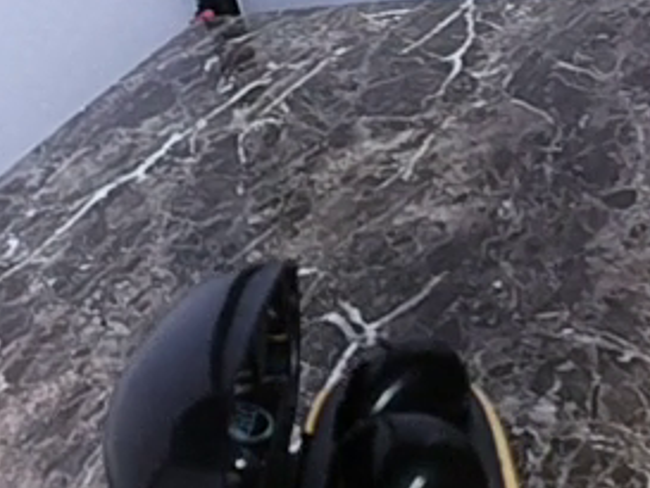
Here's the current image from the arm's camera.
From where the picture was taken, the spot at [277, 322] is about 8.9 cm away.
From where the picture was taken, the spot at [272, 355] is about 8.6 cm away.
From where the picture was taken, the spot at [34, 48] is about 66.0 cm away.
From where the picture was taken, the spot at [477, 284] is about 35.0 cm away.
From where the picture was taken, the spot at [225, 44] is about 70.6 cm away.
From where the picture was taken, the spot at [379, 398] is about 8.6 cm away.
